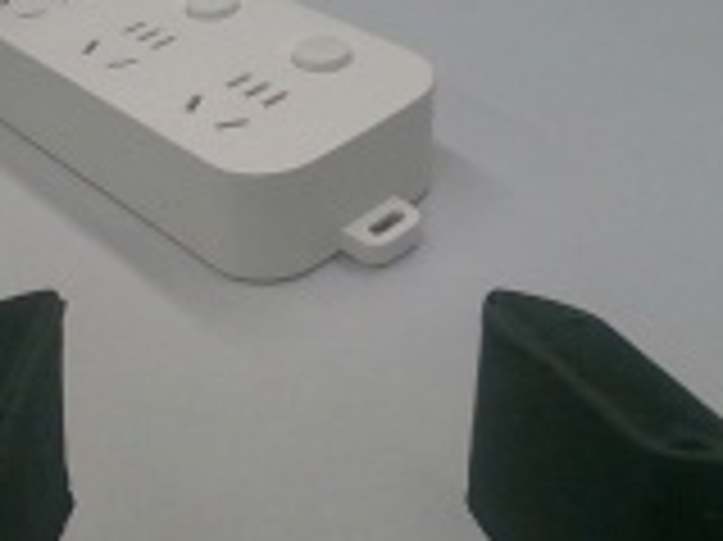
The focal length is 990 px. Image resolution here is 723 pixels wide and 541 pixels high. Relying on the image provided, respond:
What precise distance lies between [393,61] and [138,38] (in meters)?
0.067

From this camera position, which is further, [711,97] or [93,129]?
[711,97]

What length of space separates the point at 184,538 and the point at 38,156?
13.3 centimetres

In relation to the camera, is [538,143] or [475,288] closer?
[475,288]

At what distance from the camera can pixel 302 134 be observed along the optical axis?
224mm

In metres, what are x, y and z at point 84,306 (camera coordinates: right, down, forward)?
(-0.065, 0.008, 0.223)

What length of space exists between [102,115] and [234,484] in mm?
101

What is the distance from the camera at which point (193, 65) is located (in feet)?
0.810

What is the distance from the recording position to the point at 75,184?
258mm

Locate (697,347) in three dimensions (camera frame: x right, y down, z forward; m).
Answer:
(0.069, 0.017, 0.226)

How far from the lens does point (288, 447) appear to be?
0.196 m

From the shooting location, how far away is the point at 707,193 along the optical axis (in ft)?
0.884

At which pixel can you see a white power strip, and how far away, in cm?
[161, 79], 24.1 cm

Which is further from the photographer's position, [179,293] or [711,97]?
[711,97]

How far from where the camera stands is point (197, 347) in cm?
21.5

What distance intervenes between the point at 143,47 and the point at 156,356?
88 mm

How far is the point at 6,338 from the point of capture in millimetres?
89

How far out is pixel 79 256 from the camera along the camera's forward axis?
236mm
